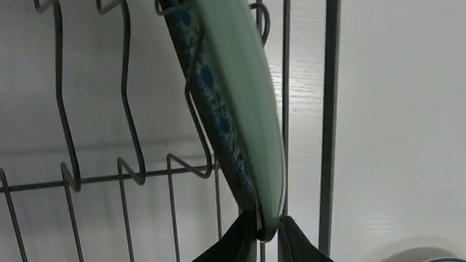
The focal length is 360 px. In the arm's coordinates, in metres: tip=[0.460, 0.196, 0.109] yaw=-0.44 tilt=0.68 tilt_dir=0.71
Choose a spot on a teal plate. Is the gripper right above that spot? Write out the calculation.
Teal plate: at (233, 66)
Going straight down, the gripper lands at: (264, 222)
Error right in the picture: about -0.016 m
Error up in the picture: about 0.061 m
Picture right, in the arm's axes = (cos(yaw), sin(yaw)) = (cos(-0.44), sin(-0.44)) = (0.905, -0.426)
Picture up, in the arm's axes = (-sin(yaw), cos(yaw)) = (0.426, 0.905)
Move = error right * picture right + error up * picture up = -0.016 * (0.905, -0.426) + 0.061 * (0.426, 0.905) = (0.012, 0.062) m
Goal = tip + move = (0.460, 0.196) + (0.012, 0.062) = (0.472, 0.258) m
Distance to move = sqrt(0.012^2 + 0.062^2) = 0.063 m
Lined up (within 0.02 m)? 0.063 >= 0.02, so no
